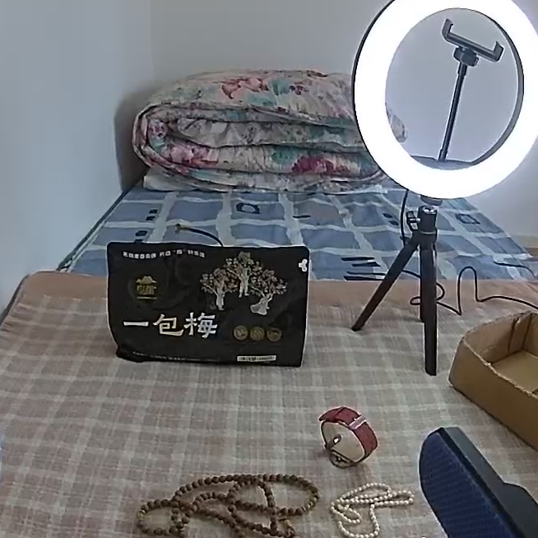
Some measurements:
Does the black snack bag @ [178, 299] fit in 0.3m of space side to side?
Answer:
yes
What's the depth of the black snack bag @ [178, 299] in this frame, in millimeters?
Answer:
Its depth is about 604mm.
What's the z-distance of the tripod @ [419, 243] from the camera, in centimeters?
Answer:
Approximately 59.5cm.
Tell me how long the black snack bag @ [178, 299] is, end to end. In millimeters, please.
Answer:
239mm, roughly.
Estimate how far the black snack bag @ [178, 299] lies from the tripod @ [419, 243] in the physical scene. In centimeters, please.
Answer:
approx 30.9cm
